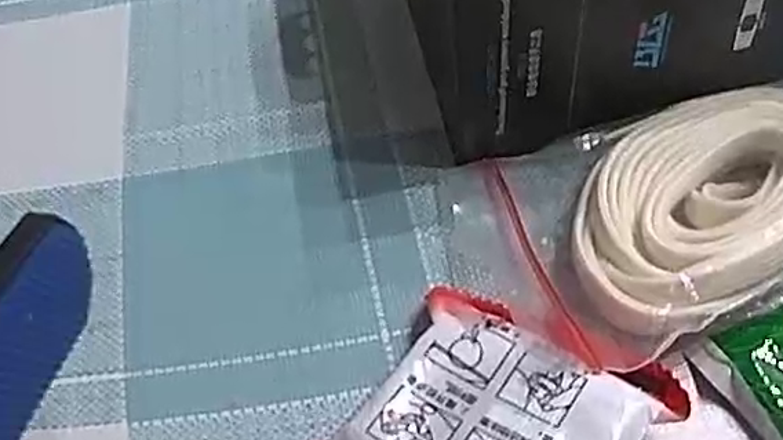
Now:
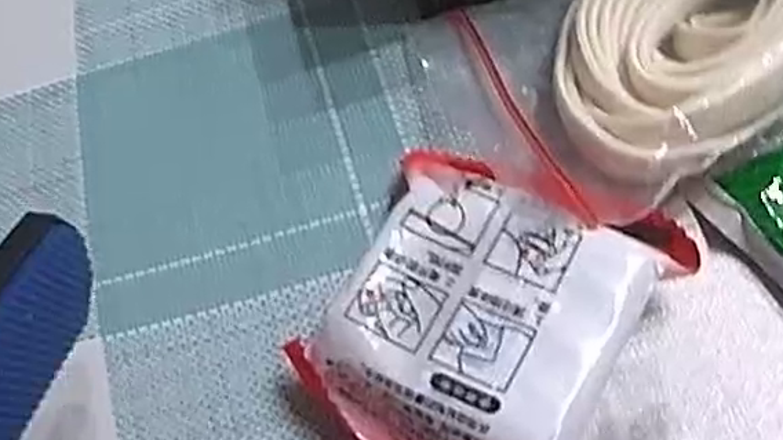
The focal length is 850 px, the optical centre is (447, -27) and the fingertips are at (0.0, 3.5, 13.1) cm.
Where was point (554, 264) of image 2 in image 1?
[560, 402]
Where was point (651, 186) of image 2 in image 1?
[653, 340]
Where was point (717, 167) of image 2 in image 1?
[714, 326]
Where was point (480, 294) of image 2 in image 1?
[490, 423]
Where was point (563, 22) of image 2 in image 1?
[585, 182]
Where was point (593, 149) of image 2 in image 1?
[603, 302]
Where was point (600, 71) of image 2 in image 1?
[615, 231]
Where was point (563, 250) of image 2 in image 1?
[568, 391]
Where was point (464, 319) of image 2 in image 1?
out of view
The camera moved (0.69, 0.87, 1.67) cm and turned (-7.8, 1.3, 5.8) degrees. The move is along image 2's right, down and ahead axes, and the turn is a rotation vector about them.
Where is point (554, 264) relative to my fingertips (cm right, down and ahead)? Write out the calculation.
Same point in image 1: (560, 402)
Lens distortion: too large to triangulate
Depth by eye: about 14.1 cm
Right of the camera: about 1.9 cm
Down from the camera: about 5.0 cm
From the fingertips = (right, down, depth) - fingertips = (1.9, 5.0, 14.1) - (0.0, 3.5, 13.1) = (1.9, 1.5, 1.0) cm
Would closing now pinch that exact spot? maybe
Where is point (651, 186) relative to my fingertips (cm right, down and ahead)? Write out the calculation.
Same point in image 1: (653, 340)
Lens distortion: too large to triangulate
Depth by eye: about 15.4 cm
Right of the camera: about 3.9 cm
Down from the camera: about 4.0 cm
From the fingertips = (right, down, depth) - fingertips = (3.9, 4.0, 15.4) - (0.0, 3.5, 13.1) = (3.9, 0.5, 2.3) cm
Would closing now pinch that exact spot? no
